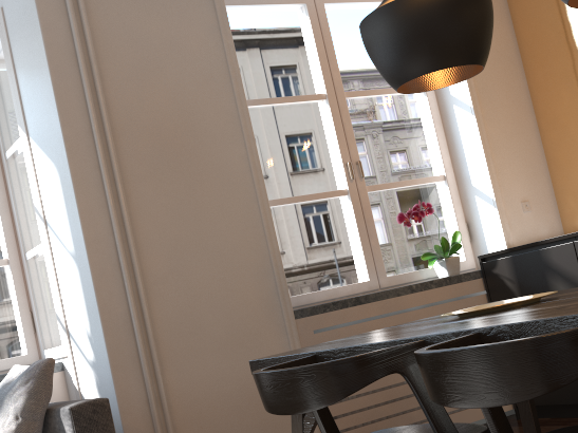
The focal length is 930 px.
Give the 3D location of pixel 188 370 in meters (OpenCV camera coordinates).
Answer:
(-0.44, 0.68, 4.08)

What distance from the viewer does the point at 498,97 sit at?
5394 millimetres

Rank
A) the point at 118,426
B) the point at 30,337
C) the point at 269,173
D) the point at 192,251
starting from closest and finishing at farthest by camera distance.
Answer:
the point at 118,426
the point at 192,251
the point at 30,337
the point at 269,173

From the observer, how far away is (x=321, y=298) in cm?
479

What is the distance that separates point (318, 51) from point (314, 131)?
48.9m

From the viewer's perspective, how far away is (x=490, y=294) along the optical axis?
5.00 meters

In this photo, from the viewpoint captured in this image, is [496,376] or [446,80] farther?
[446,80]

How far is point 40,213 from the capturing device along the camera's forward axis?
4.38 metres

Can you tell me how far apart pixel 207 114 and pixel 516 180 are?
6.31 feet

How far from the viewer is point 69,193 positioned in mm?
4032

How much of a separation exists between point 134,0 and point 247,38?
5064 centimetres

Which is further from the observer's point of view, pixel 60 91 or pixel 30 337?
pixel 30 337

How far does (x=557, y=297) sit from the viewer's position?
2.83 meters

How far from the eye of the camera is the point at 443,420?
2.27 metres

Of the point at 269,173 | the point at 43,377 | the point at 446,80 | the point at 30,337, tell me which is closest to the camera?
the point at 446,80

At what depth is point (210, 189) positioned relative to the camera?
14.2 ft

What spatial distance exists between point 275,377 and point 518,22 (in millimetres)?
3801

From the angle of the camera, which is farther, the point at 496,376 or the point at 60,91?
the point at 60,91

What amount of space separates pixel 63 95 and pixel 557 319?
2.71m

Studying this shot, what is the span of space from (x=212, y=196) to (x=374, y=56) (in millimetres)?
1571

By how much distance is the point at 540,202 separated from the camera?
5401mm

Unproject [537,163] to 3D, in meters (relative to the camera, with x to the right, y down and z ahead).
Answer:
(1.42, -0.30, 5.45)

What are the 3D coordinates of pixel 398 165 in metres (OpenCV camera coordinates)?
(6.99, -3.25, 60.42)
